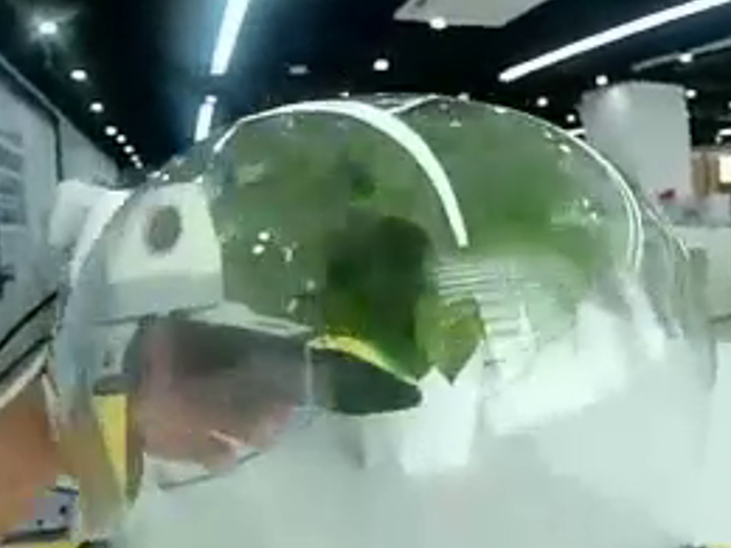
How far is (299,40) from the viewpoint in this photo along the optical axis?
4649 millimetres

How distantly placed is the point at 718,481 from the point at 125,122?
6.077m

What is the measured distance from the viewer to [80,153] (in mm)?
5510

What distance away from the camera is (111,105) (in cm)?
545.1

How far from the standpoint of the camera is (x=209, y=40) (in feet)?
14.601

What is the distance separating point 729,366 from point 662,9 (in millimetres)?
4087

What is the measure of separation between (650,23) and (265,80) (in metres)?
3.430

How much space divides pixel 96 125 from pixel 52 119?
1.632ft

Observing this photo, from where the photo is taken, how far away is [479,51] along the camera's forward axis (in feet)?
15.856

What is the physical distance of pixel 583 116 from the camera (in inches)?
203.61

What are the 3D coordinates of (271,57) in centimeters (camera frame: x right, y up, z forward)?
(-83.7, 188.9, 492.4)

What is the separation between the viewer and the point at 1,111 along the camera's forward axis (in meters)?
3.842

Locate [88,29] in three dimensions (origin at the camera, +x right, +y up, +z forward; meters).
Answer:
(-2.170, 1.880, 3.982)

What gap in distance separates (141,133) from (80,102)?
2.422 feet

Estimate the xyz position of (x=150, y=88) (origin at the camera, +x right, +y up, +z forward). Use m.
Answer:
(-2.084, 1.773, 5.273)

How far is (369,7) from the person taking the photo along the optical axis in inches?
162.20

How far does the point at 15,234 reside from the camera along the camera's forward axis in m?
4.144
